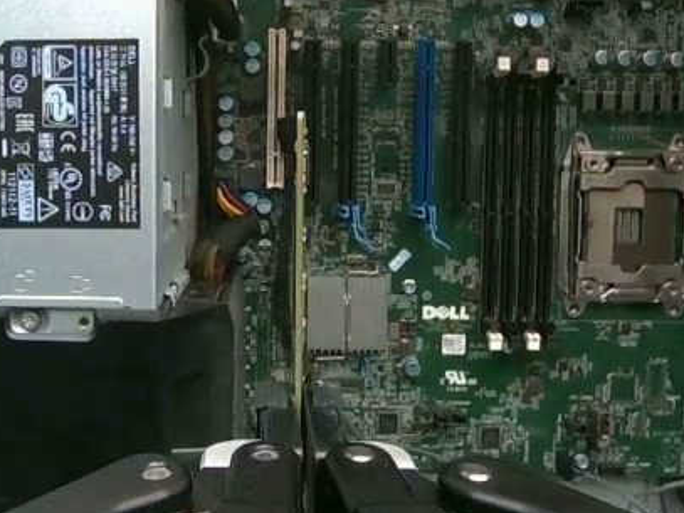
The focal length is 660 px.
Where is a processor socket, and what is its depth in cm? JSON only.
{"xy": [629, 209], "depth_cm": 36.5}
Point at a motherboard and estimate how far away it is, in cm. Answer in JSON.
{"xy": [547, 209], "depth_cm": 36.4}
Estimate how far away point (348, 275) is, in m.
0.37
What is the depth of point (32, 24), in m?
0.22
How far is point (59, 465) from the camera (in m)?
0.23
